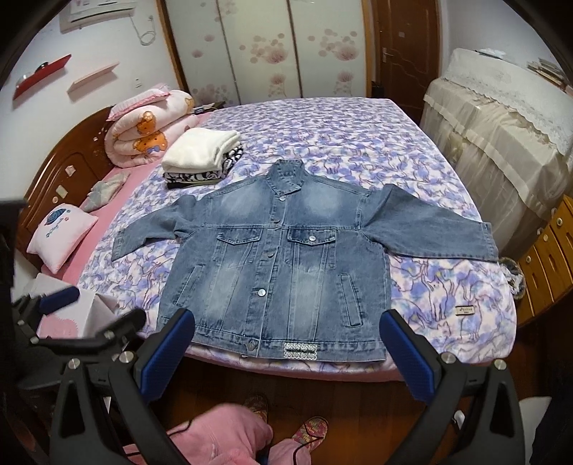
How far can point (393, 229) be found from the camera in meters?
0.496

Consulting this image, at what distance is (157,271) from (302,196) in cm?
43.8

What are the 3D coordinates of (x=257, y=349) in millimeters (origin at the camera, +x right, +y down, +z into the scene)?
(-53, 184, 357)

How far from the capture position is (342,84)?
1.530m

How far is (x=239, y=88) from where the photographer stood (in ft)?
5.646

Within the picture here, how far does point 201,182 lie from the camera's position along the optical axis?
70.4 centimetres

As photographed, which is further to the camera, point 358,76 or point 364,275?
point 358,76

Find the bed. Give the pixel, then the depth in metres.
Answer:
(448, 286), 0.376 metres

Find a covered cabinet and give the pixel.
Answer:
[501,143]

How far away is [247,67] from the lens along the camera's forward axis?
59.70 inches

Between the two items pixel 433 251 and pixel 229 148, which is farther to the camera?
pixel 229 148

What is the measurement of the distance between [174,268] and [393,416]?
89.4cm

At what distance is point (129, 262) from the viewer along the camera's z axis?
515 mm

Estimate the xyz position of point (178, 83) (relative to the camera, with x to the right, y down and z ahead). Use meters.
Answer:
(-1.119, -1.674, 1.588)

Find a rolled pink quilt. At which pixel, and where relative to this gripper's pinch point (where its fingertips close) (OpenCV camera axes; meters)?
[143,129], offset (-0.689, -0.595, 0.644)

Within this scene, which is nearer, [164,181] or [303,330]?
[303,330]

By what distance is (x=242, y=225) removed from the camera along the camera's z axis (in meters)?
0.545

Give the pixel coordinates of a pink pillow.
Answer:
(61, 236)

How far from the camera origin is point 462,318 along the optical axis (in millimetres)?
326

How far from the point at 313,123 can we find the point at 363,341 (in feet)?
3.132

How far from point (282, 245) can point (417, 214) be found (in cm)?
36.6
